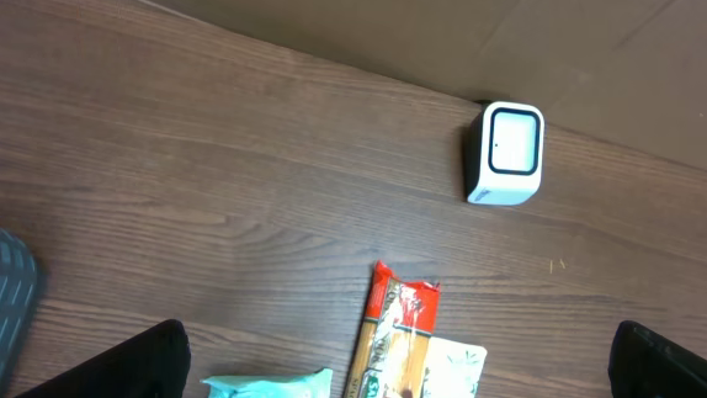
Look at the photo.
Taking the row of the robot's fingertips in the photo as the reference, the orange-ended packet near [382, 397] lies below it.
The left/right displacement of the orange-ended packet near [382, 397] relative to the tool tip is 1.2 centimeters to the left.
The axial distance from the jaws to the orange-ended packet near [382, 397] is 22.3 centimeters.
